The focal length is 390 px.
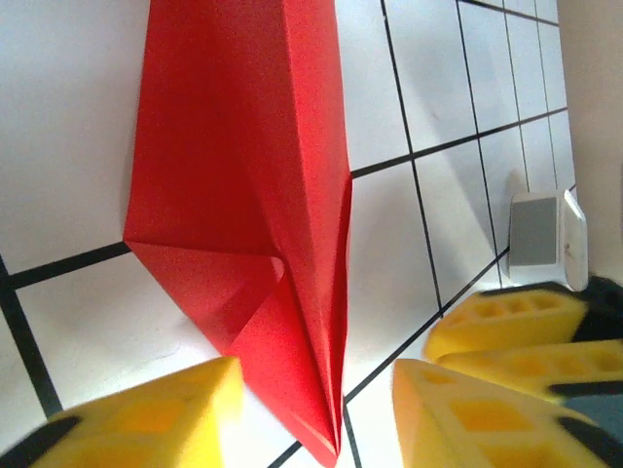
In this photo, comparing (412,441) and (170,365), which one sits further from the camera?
(170,365)

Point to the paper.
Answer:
(243, 145)

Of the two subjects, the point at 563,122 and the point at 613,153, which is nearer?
the point at 563,122

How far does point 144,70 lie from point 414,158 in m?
0.159

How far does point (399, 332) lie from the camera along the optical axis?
0.214 m

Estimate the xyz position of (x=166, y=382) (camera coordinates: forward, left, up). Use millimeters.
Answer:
(76, 29, -29)

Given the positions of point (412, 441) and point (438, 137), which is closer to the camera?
point (412, 441)

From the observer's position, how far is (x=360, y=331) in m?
0.191

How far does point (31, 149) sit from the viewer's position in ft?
0.329

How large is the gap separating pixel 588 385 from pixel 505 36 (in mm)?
335

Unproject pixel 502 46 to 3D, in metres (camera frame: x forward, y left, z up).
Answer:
(0.338, -0.171, 0.168)

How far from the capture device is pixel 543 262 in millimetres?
304

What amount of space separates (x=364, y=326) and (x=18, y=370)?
0.140 m

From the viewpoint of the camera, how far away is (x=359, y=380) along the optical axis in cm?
18.9

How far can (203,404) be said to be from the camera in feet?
0.224

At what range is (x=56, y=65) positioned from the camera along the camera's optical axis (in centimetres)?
10.5

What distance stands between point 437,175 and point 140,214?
19.1 cm

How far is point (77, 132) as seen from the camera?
10.8 cm
